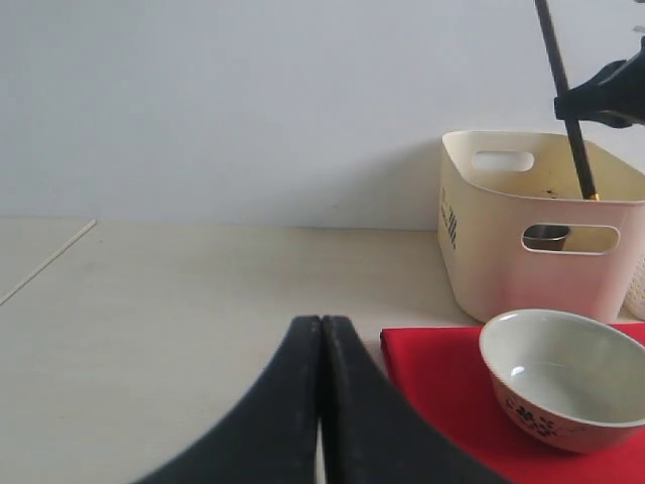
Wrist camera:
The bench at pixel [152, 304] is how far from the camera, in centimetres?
50.9 cm
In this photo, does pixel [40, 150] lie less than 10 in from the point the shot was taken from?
No
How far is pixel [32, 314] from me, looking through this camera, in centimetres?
49.2 cm
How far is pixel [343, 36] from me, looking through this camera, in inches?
21.6 in
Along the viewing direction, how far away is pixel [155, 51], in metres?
0.568 m
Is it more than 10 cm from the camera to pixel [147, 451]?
Yes
